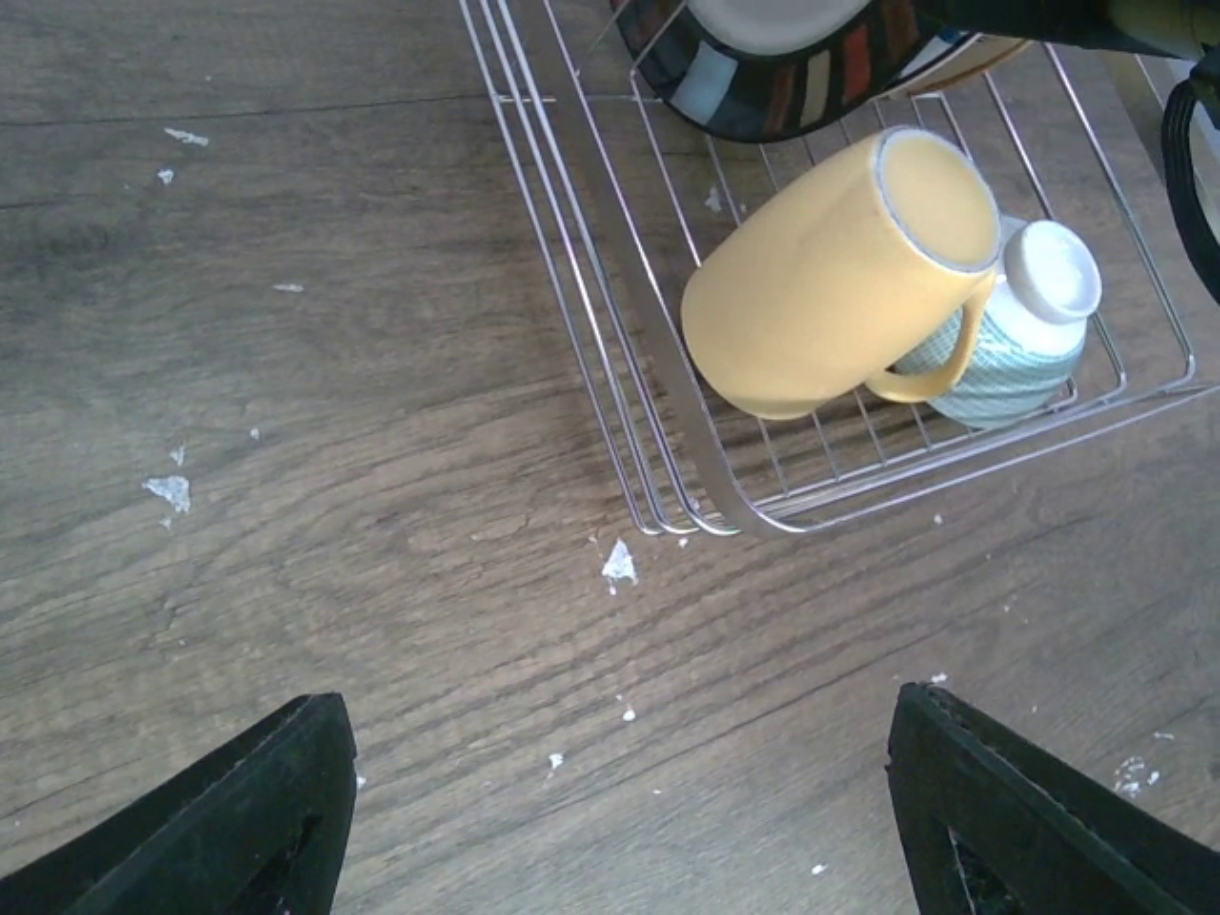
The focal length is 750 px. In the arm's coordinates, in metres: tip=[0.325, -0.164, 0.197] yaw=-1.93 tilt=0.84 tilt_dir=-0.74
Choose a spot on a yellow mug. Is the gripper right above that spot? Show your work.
Yellow mug: at (839, 277)
Where the gripper would land: (420, 724)
Error right in the image ≈ 0.110 m
Error up in the image ≈ 0.137 m
Image right, in the arm's axes = (cos(yaw), sin(yaw)) = (cos(-1.93), sin(-1.93)) = (-0.352, -0.936)
Image up, in the arm's axes = (-sin(yaw), cos(yaw)) = (0.936, -0.352)
Move = error right × image right + error up × image up = 0.110 × (-0.352, -0.936) + 0.137 × (0.936, -0.352) = (0.090, -0.151) m
Goal = tip + move = (0.325, -0.164) + (0.090, -0.151) = (0.415, -0.315) m
Length of the move = √(0.090² + (-0.151)²) = 0.176 m
Lined up (within 0.02 m)? 0.176 ≥ 0.02, so no
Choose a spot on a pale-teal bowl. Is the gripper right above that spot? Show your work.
Pale-teal bowl: at (1020, 353)
Where the gripper would land: (420, 724)
Error right in the image ≈ 0.244 m
Error up in the image ≈ 0.153 m
Image right, in the arm's axes = (cos(yaw), sin(yaw)) = (cos(-1.93), sin(-1.93)) = (-0.352, -0.936)
Image up, in the arm's axes = (-sin(yaw), cos(yaw)) = (0.936, -0.352)
Move = error right × image right + error up × image up = 0.244 × (-0.352, -0.936) + 0.153 × (0.936, -0.352) = (0.057, -0.282) m
Goal = tip + move = (0.325, -0.164) + (0.057, -0.282) = (0.382, -0.446) m
Length of the move = √(0.057² + (-0.282)²) = 0.288 m
Lined up (within 0.02 m)? 0.288 ≥ 0.02, so no
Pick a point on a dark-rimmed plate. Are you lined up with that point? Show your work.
Dark-rimmed plate: at (801, 86)
Where the gripper would land: (420, 724)
Error right in the image ≈ 0.133 m
Error up in the image ≈ 0.260 m
Image right, in the arm's axes = (cos(yaw), sin(yaw)) = (cos(-1.93), sin(-1.93)) = (-0.352, -0.936)
Image up, in the arm's axes = (-sin(yaw), cos(yaw)) = (0.936, -0.352)
Move = error right × image right + error up × image up = 0.133 × (-0.352, -0.936) + 0.260 × (0.936, -0.352) = (0.197, -0.216) m
Goal = tip + move = (0.325, -0.164) + (0.197, -0.216) = (0.522, -0.380) m
Length of the move = √(0.197² + (-0.216)²) = 0.292 m
Lined up (within 0.02 m)? 0.292 ≥ 0.02, so no
